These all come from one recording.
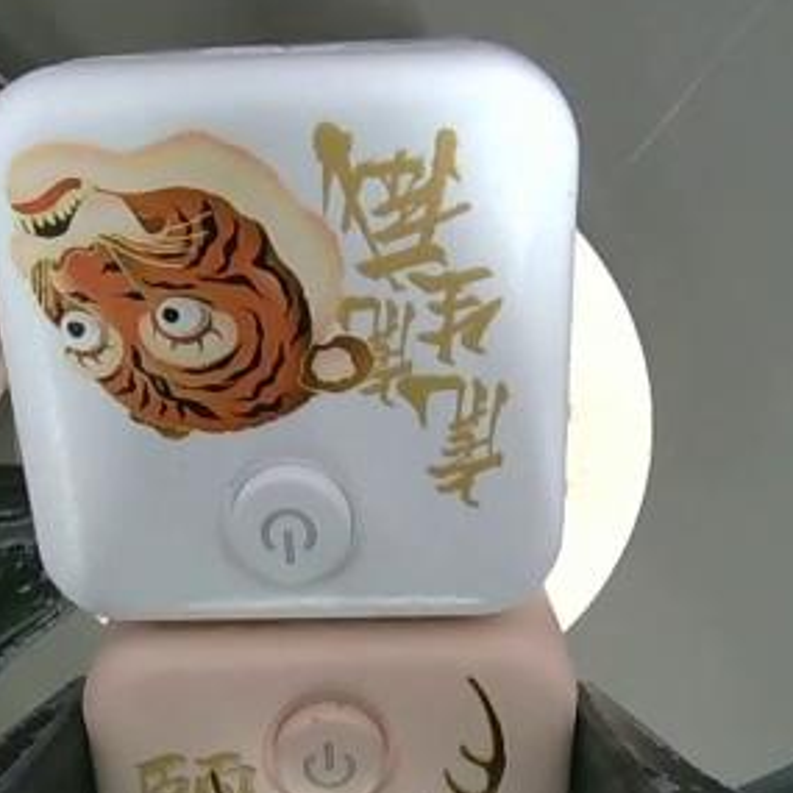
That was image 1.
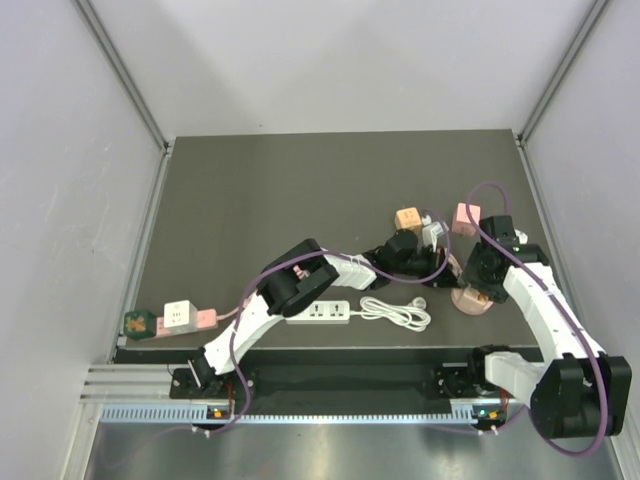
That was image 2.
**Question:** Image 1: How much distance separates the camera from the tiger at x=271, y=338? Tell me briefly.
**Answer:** The range from the camera to the tiger at x=271, y=338 is 107 millimeters.

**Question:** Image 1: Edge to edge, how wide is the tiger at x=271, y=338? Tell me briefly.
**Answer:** The true width of the tiger at x=271, y=338 is 30 millimeters.

